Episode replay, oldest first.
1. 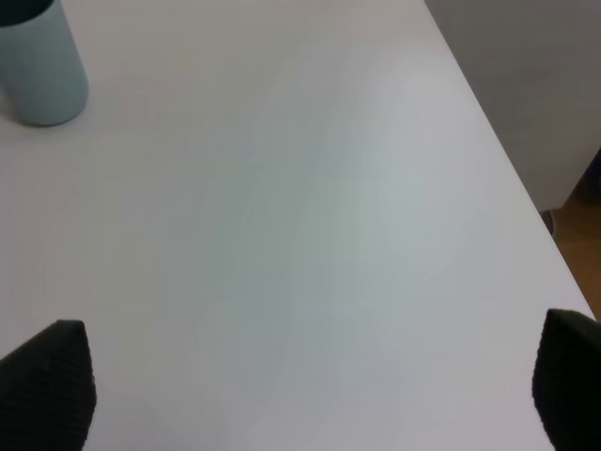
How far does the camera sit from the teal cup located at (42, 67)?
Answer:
41.8 cm from the camera.
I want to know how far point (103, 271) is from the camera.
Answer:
Roughly 38.5 cm.
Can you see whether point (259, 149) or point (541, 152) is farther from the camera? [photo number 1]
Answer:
Point (541, 152) is deeper.
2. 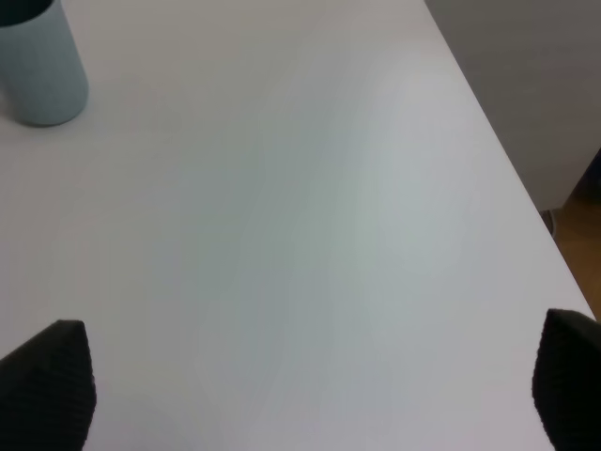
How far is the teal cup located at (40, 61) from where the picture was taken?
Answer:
Roughly 41.4 cm.
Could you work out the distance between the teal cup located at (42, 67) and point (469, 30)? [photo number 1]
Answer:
Around 54.8 cm.
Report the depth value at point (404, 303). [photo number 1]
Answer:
Looks like 39.0 cm.
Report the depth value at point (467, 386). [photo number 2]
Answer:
Roughly 35.8 cm.
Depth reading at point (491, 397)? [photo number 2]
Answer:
Maybe 35.5 cm.
